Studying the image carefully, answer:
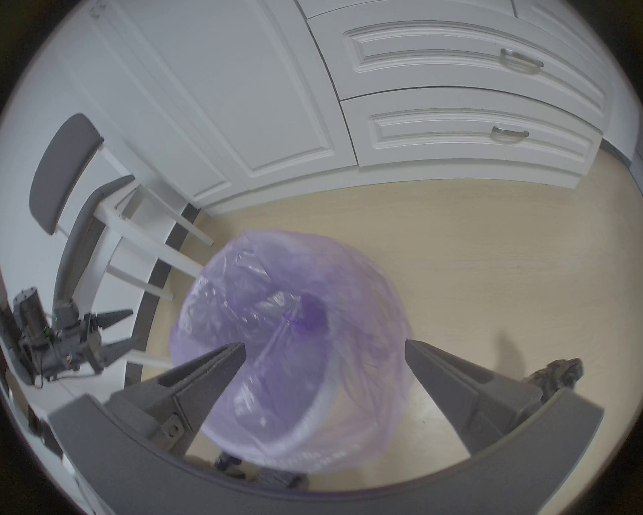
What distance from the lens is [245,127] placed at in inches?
14.62

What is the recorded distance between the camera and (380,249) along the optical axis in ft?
1.307

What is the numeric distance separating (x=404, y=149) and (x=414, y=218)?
17.3cm

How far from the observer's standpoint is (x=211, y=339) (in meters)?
0.210

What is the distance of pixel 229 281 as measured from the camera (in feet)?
0.671

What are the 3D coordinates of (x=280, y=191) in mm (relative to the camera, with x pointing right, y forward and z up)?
(-149, 598, 239)

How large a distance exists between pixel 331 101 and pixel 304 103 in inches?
2.37

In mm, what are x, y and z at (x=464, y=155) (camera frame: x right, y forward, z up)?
(358, 318, 255)

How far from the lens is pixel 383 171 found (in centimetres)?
44.8

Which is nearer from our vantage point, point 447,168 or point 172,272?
point 447,168

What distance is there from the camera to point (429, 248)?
352 millimetres

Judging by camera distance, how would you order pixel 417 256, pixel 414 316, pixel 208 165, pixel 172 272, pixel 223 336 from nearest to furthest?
1. pixel 223 336
2. pixel 414 316
3. pixel 417 256
4. pixel 208 165
5. pixel 172 272

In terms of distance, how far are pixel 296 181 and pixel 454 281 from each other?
1.718 ft

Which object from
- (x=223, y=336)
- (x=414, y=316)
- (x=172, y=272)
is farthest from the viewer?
(x=172, y=272)

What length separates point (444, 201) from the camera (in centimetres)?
38.6

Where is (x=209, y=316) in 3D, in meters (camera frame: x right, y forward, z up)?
(-0.161, 0.216, -0.084)

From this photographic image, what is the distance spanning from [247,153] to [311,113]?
235 millimetres

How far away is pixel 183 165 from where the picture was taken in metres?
0.493

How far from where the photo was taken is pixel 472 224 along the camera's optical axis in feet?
1.091

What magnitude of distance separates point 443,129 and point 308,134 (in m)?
0.322

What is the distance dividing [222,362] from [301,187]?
579mm

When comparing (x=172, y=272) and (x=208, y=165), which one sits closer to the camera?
(x=208, y=165)

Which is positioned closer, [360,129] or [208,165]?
[360,129]
